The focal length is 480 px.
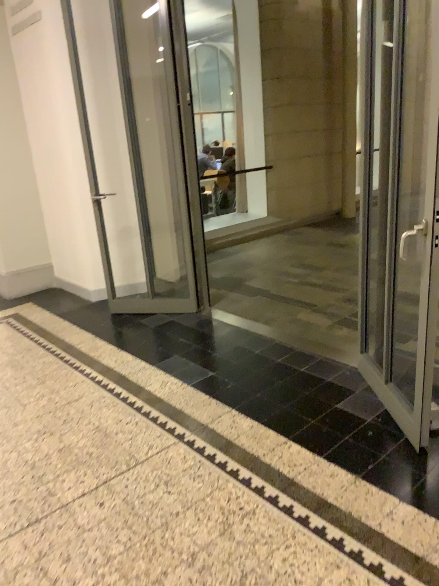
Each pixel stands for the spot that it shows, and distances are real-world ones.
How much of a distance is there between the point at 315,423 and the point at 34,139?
12.6 feet

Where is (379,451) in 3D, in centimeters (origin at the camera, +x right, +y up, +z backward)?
(76, -77, -227)

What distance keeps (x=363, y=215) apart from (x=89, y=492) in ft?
6.45

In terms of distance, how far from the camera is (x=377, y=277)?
262cm

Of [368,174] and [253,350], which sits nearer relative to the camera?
[368,174]

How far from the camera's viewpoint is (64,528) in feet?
6.41

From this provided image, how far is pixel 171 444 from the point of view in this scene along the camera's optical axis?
2441 mm

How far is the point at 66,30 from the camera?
145 inches

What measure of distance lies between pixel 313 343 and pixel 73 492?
1900 mm

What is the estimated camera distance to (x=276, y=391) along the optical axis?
285 centimetres

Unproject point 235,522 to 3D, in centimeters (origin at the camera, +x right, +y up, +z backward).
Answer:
(7, -93, -191)

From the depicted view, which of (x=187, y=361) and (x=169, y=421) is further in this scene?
(x=187, y=361)

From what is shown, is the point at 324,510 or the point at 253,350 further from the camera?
the point at 253,350

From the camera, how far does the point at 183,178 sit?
408 centimetres

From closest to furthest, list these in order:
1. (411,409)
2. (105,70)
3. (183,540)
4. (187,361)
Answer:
1. (183,540)
2. (411,409)
3. (187,361)
4. (105,70)

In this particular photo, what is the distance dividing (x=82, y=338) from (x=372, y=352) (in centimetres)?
223

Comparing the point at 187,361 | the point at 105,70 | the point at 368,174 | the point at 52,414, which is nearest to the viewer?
the point at 368,174

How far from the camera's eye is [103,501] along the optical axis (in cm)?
209

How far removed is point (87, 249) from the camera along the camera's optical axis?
4.64m

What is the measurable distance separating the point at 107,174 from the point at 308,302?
2.19 m

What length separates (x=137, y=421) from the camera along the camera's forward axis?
267cm

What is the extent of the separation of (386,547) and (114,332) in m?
2.67

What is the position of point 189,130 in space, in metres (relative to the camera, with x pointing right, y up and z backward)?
(-0.23, 1.27, -3.94)
